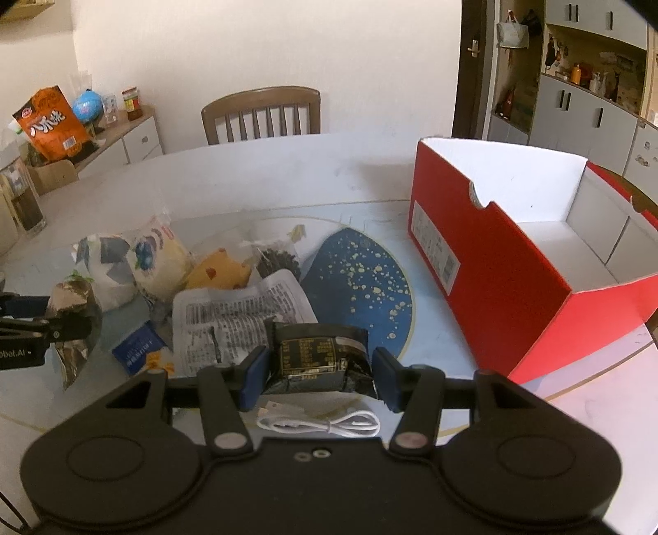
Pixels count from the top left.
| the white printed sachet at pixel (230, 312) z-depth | 21 centimetres |
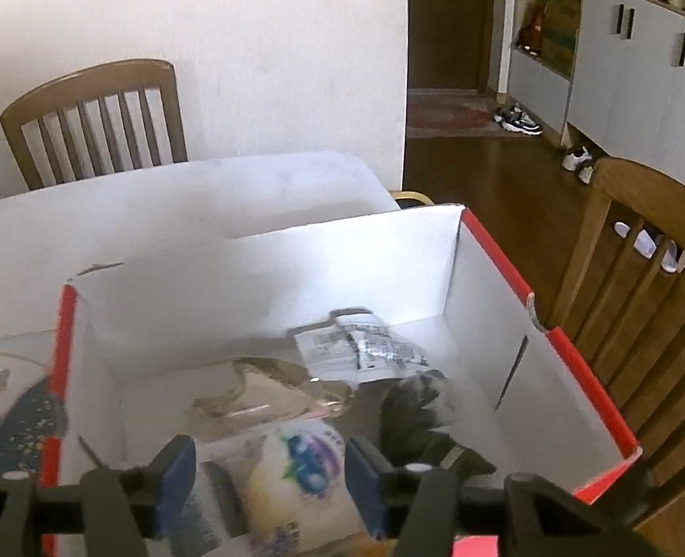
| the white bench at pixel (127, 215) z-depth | 53 centimetres |
